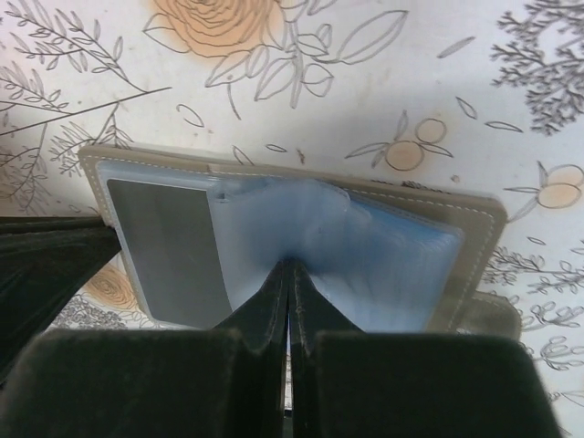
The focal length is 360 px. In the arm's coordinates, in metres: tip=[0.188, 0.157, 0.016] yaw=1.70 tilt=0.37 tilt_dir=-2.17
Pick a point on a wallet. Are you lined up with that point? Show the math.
Wallet: pixel (396, 255)
Going straight down, the gripper lands at: (293, 260)
Error right in the image: about 0.042 m
Error up in the image: about 0.017 m
Image right, in the arm's axes = (cos(yaw), sin(yaw)) = (cos(1.70), sin(1.70)) = (-0.129, 0.992)
Image up, in the arm's axes = (-sin(yaw), cos(yaw)) = (-0.992, -0.129)
Move = error right * image right + error up * image up = 0.042 * (-0.129, 0.992) + 0.017 * (-0.992, -0.129) = (-0.022, 0.039) m
New position = tip + move = (0.188, 0.157) + (-0.022, 0.039) = (0.166, 0.196) m
Distance to move = sqrt((-0.022)^2 + 0.039^2) = 0.045 m
Lined up (within 0.02 m)? 0.045 >= 0.02, so no
